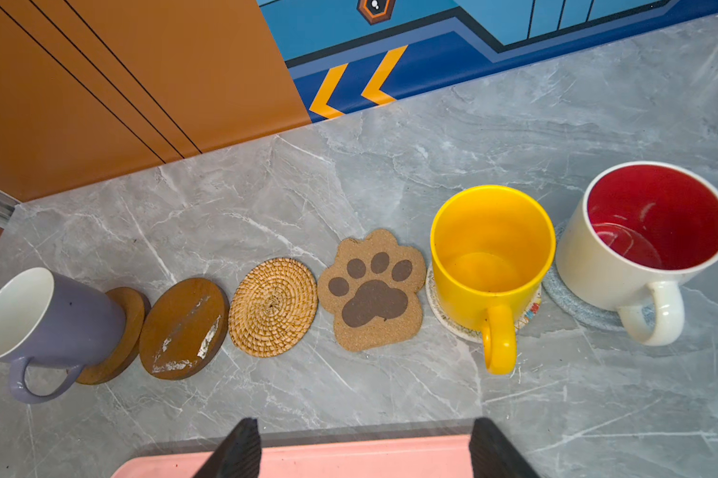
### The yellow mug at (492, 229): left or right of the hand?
Right

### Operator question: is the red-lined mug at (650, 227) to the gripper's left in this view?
No

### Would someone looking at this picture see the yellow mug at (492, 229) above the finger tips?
Yes

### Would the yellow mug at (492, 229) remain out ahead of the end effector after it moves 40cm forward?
No

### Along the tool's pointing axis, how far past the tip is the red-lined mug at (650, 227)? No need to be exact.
18cm

